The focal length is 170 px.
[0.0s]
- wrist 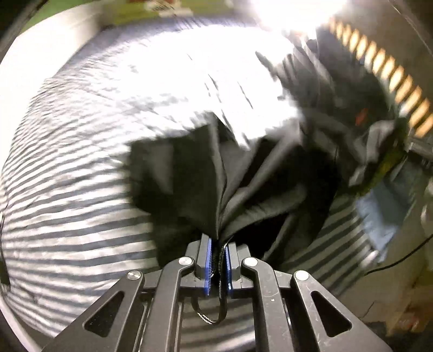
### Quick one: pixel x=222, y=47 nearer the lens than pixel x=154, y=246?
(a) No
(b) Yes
a

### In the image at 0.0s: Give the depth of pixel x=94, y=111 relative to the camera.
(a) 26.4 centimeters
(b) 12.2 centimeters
a

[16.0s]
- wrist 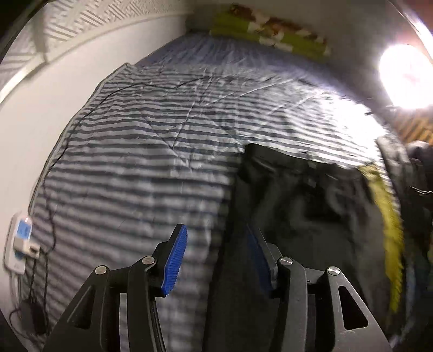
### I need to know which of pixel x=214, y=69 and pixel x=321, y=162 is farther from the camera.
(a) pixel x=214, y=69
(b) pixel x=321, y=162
a

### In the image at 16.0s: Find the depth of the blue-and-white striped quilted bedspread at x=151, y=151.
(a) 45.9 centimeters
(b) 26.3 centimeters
b

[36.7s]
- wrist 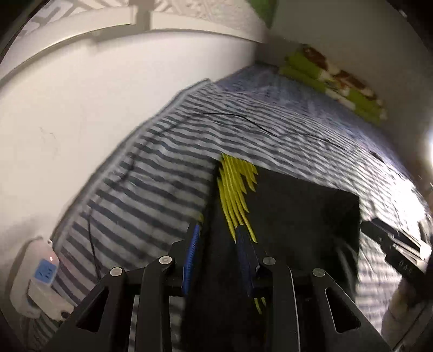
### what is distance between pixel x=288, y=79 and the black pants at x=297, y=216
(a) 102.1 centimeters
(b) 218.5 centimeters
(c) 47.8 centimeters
a

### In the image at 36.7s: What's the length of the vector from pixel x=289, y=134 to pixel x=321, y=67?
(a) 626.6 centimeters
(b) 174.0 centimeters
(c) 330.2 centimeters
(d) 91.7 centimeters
d

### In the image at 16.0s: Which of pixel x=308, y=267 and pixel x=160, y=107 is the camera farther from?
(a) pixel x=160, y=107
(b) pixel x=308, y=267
a

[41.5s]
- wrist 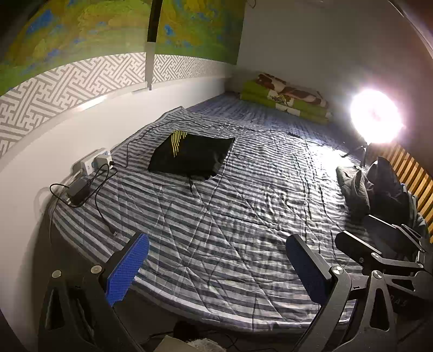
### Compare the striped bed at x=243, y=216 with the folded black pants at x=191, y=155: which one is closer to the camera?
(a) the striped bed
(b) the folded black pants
a

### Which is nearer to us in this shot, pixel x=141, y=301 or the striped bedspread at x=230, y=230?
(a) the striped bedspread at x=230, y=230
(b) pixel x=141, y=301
b

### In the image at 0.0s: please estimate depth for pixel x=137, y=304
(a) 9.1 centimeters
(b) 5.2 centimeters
b

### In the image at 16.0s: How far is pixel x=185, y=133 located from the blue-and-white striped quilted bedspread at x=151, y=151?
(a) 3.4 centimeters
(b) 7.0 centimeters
b

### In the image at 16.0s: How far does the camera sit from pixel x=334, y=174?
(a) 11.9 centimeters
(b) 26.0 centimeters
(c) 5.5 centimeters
b

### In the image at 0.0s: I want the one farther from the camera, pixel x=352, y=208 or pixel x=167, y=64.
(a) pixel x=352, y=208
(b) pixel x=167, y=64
b

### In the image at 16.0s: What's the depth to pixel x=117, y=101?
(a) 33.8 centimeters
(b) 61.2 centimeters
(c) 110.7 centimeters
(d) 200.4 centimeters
a

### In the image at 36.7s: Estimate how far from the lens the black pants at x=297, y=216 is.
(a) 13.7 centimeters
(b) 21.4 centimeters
b

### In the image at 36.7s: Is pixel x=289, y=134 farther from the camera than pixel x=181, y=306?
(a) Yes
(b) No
a

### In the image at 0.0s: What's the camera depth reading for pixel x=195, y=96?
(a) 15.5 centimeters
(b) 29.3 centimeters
b

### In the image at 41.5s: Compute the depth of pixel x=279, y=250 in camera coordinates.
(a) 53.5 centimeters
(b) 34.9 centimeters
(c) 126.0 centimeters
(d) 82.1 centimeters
b

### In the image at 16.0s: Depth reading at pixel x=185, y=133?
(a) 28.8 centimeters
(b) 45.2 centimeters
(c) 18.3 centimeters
a

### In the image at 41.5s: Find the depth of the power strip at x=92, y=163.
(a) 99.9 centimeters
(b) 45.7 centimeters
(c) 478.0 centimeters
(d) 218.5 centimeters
b

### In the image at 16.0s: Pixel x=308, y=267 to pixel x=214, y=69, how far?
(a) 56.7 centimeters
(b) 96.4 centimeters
a

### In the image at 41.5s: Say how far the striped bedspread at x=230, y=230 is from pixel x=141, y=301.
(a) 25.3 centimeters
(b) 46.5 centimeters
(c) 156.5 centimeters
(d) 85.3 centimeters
a

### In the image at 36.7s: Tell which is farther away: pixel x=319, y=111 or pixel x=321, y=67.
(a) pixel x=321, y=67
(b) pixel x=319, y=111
a

